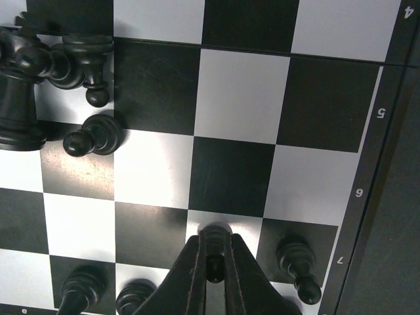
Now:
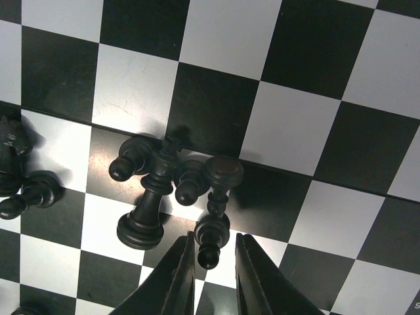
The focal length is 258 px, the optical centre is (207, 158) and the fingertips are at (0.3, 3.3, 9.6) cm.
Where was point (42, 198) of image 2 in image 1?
out of view
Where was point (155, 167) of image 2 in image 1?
[11, 50]
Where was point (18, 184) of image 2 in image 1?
out of view
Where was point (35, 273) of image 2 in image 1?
out of view
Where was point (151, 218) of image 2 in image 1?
[19, 113]
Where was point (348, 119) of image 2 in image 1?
out of view
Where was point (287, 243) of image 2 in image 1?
[193, 137]
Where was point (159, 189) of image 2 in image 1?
[18, 73]
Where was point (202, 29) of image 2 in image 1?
out of view
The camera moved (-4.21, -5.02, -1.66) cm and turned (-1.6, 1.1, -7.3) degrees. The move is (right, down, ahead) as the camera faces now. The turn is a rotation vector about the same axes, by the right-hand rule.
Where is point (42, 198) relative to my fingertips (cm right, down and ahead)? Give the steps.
Match in image 1: out of view, so can't triangulate
Depth by eye ≈ 10.9 cm
Right of the camera = (x − centre x) × depth / focal length = (42 − 207) × 10.9 / 258 = -7.0 cm
Down from the camera = (y − centre y) × depth / focal length = (198 − 158) × 10.9 / 258 = 1.7 cm
From the fingertips = (right, down, depth) − fingertips = (-7.0, 1.7, 10.9) − (0.3, 3.3, 9.6) = (-7.3, -1.6, 1.3) cm
Between the fingers? no
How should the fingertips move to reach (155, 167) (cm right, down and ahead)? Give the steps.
Match in image 1: (11, 50)
Lens distortion: small
Without the rotation = (11, 50) rotated by (1.6, -1.1, 7.3) degrees = (17, 15)
Shift in y = 15 − 167 = -152 px
Pixels from centre = 15 − 158 = -143 px
Depth = (focal length × move down − pixels from centre × move ahead) / shift = (258 × (-5.02) − (-143) × (-1.66)) / (-152) = (-1295.16 − 237.38) / (-152) = -1532.54 / (-152) = 10.1 cm
Right of the camera = (x − centre x) × depth / focal length = (155 − 207) × 10.1 / 258 = -2.0 cm
Down from the camera = (y − centre y) × depth / focal length = (167 − 158) × 10.1 / 258 = 0.4 cm
From the fingertips = (right, down, depth) − fingertips = (-2.0, 0.4, 10.1) − (0.3, 3.3, 9.6) = (-2.3, -2.9, 0.5) cm
Between the fingers? no
